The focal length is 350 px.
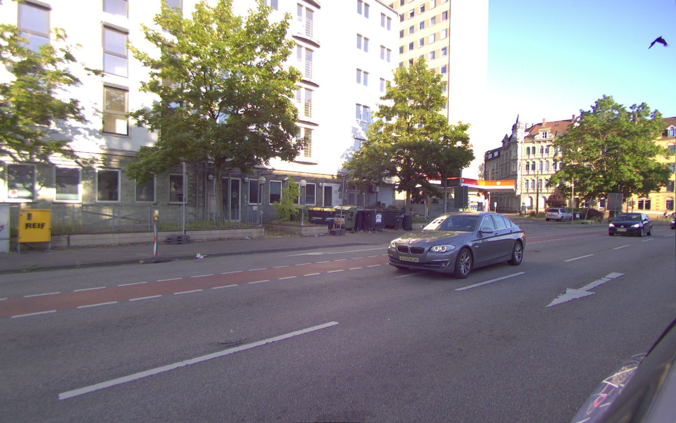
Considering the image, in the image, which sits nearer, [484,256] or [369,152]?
[484,256]

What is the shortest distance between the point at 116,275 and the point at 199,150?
11750 millimetres

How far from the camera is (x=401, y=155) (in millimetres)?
22801

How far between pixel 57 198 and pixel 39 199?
2.10ft

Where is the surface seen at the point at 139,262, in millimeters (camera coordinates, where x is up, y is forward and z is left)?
(-1514, 10037, 5582)

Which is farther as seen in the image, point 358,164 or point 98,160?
point 358,164

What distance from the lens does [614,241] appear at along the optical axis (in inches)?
639

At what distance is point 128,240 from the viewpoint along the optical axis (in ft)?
41.6

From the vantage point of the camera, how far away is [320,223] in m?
18.6

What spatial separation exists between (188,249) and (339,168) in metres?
17.0

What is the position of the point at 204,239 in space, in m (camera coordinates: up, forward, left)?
(-1.26, 14.21, 5.24)

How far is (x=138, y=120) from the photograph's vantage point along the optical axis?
1459cm

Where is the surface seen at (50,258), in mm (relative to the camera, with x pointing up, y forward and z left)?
(-1366, 9726, 7878)

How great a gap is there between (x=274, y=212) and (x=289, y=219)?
992 millimetres

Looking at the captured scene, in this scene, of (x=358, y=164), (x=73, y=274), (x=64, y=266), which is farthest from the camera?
(x=358, y=164)

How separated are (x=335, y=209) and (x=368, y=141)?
803 centimetres

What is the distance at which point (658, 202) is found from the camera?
68783 mm

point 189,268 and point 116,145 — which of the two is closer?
point 189,268

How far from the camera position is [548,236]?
19.6m

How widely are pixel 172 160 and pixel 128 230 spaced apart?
4.09 m

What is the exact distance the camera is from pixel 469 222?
1065 cm

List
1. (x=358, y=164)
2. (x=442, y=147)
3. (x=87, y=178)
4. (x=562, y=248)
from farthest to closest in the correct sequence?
(x=358, y=164) → (x=442, y=147) → (x=87, y=178) → (x=562, y=248)

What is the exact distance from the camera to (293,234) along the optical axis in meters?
17.4
